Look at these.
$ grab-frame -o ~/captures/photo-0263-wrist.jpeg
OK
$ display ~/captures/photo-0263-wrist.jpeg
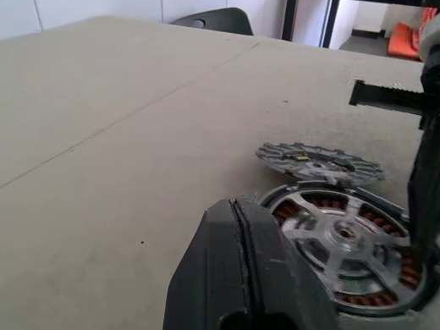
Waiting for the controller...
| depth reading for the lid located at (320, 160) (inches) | 9.7 |
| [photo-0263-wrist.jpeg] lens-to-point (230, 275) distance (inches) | 2.5 |
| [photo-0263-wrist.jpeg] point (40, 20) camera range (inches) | 25.2 |
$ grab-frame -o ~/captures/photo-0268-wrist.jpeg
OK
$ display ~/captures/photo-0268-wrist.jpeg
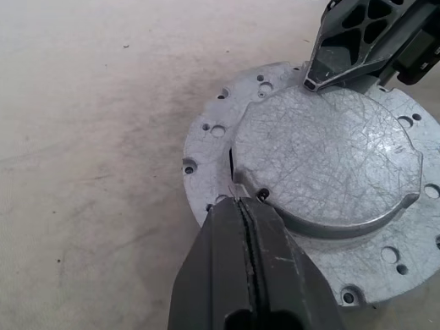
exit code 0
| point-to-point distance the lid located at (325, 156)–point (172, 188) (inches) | 2.8 |
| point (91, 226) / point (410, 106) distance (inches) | 5.2 |
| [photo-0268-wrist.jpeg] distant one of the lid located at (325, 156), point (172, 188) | point (172, 188) |
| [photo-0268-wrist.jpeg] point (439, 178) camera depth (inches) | 4.5 |
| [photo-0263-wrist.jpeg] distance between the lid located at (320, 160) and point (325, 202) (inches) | 2.5 |
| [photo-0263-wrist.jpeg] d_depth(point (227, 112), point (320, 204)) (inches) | 6.5 |
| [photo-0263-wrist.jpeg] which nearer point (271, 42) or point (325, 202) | point (325, 202) |
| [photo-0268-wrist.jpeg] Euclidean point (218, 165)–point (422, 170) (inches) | 2.7 |
